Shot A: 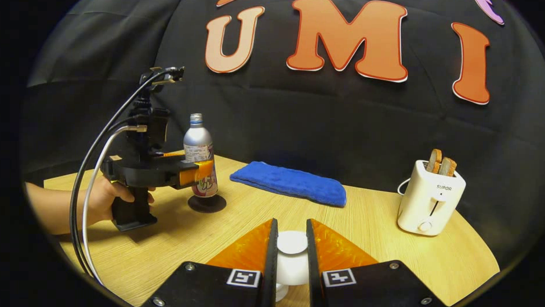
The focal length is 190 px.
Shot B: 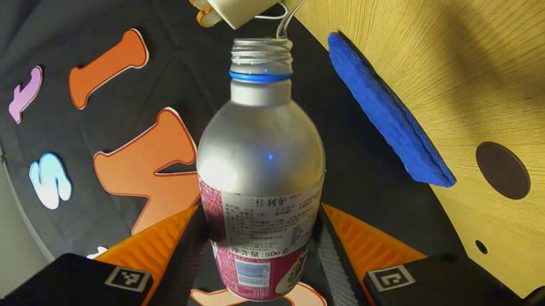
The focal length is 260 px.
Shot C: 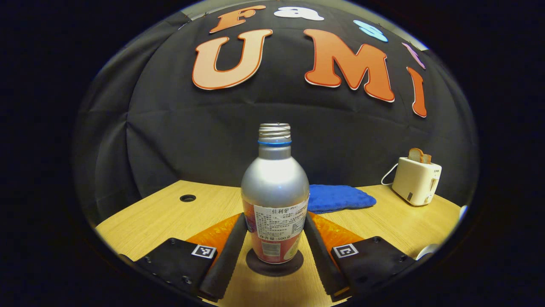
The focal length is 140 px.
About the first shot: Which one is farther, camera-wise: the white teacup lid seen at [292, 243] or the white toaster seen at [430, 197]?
The white toaster
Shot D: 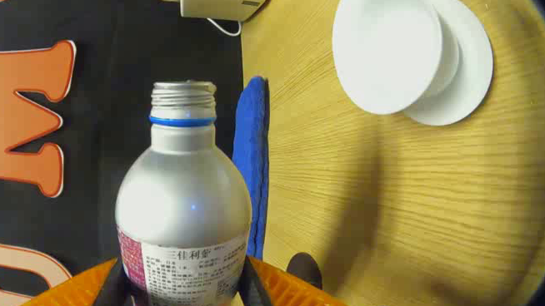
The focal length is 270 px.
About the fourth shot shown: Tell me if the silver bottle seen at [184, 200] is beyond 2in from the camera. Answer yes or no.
Yes
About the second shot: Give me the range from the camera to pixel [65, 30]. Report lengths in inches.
Approximately 23.1in
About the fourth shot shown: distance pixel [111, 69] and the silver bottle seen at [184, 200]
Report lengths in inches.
Approximately 19.9in
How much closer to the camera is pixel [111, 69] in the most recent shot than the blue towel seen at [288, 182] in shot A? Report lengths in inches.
5.1in
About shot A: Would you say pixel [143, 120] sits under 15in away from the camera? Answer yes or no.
Yes
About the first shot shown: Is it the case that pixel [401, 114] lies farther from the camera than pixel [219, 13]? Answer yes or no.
No
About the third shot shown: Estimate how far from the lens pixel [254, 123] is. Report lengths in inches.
Approximately 15.1in
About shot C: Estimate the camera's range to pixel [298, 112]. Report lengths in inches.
Approximately 14.4in
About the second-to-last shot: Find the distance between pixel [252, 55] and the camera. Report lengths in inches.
Approximately 12.6in
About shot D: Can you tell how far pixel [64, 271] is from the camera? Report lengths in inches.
Approximately 14.9in
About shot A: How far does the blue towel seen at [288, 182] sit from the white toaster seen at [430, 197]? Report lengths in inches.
Approximately 16.0in
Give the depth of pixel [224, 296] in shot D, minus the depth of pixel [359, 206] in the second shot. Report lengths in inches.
-15.1in
